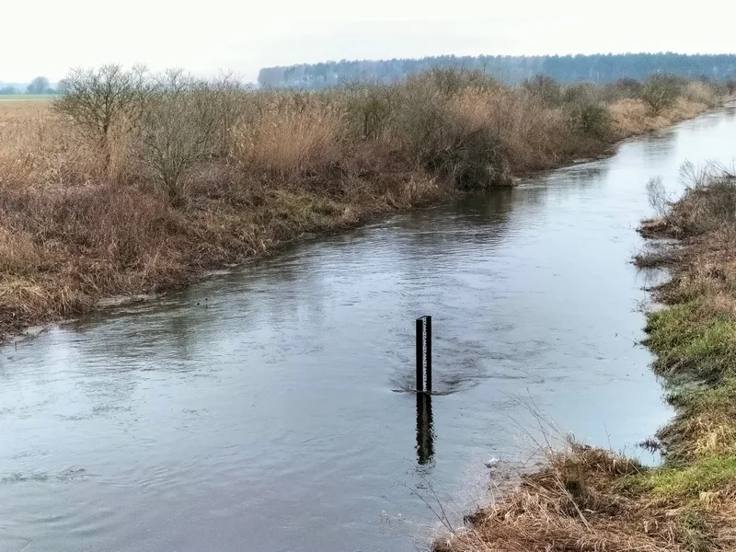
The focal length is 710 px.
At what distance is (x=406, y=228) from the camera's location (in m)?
23.0

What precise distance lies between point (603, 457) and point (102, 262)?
11.7m

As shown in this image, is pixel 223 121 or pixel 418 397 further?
pixel 223 121

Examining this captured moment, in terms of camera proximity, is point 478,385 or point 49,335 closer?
point 478,385

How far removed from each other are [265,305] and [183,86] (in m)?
10.7

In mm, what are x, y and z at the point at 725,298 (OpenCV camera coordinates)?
(6090, 384, 12156)

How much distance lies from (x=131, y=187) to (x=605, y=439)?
14519 millimetres

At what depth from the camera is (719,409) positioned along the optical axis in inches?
344

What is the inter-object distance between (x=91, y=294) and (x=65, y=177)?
17.5 ft

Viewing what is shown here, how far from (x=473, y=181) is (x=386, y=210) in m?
5.83

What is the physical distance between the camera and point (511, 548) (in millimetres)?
5980

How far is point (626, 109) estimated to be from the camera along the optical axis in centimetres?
6062

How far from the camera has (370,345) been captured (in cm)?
1227

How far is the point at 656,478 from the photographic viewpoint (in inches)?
286

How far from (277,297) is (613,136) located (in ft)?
129

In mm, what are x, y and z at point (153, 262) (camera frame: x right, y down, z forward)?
(-4888, -304, 16234)

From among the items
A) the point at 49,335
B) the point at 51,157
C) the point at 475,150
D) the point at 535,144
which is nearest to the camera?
the point at 49,335

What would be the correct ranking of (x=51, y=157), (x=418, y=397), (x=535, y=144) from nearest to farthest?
(x=418, y=397)
(x=51, y=157)
(x=535, y=144)

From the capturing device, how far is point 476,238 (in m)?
21.3

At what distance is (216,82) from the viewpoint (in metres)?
24.7

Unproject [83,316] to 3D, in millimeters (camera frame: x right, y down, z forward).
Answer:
(-5615, 789, 14070)

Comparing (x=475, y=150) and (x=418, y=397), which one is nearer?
(x=418, y=397)

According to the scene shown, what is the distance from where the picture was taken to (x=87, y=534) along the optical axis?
7016mm
